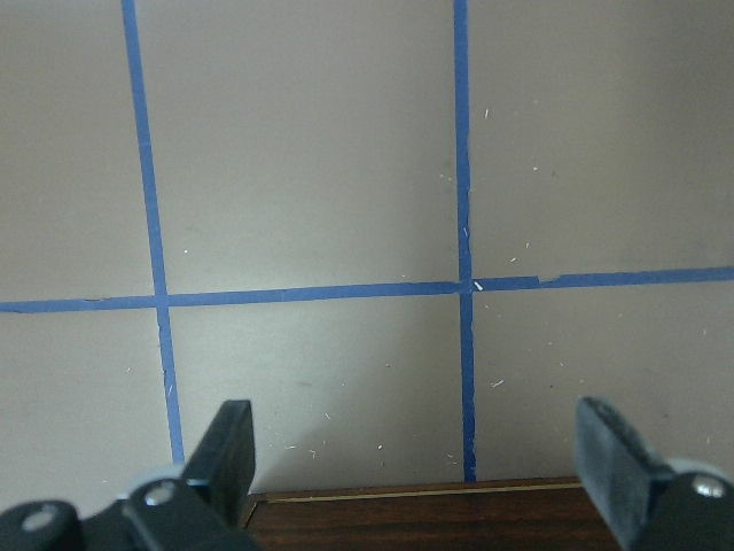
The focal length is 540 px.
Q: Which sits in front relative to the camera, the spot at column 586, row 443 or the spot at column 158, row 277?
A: Looks like the spot at column 586, row 443.
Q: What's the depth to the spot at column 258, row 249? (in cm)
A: That's 41.2 centimetres.
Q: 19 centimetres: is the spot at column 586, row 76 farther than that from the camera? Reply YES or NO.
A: YES.
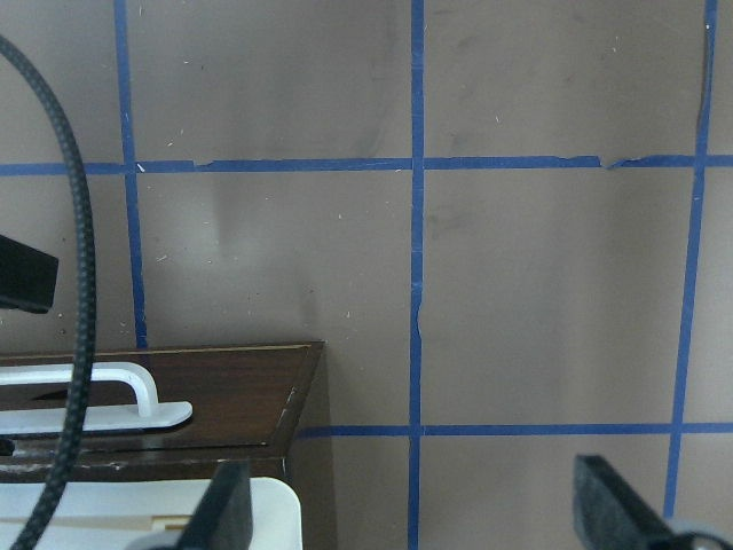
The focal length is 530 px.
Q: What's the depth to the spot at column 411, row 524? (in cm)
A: That's 50.0 centimetres.
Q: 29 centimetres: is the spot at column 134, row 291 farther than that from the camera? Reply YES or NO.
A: YES.
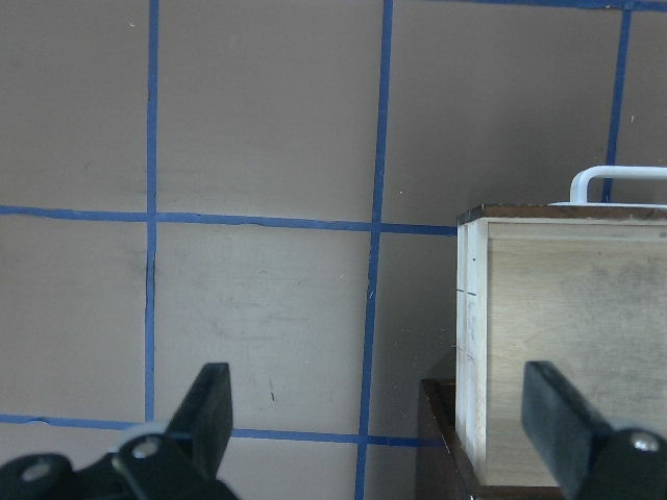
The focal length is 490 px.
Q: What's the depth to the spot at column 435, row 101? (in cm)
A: That's 50.0 centimetres.
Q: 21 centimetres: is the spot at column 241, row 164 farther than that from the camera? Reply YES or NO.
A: YES.
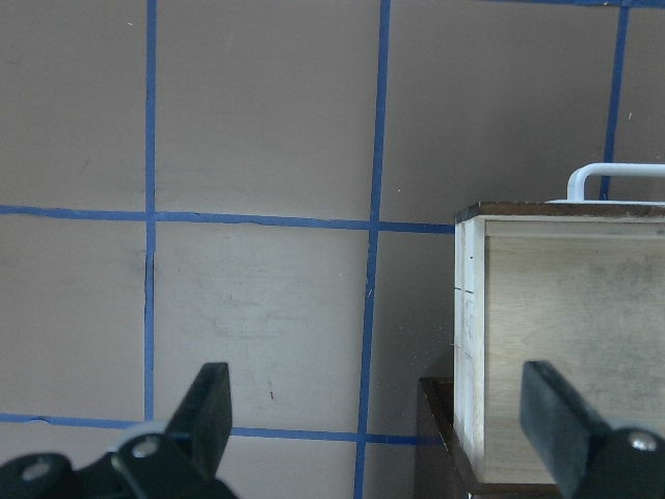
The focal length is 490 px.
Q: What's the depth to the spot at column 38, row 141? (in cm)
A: That's 50.8 centimetres.
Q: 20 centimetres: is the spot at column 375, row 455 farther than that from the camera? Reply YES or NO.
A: YES.
